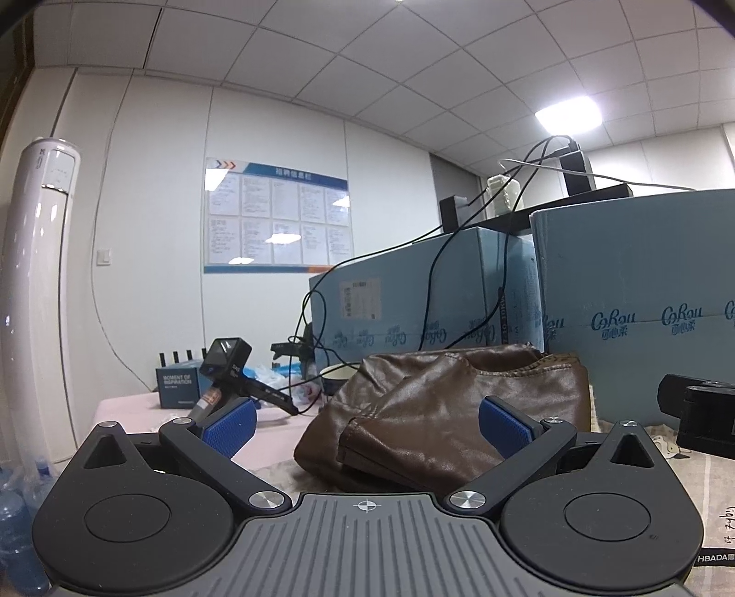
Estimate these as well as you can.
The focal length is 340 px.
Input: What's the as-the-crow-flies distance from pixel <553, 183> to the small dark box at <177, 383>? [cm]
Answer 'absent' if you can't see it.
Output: 430
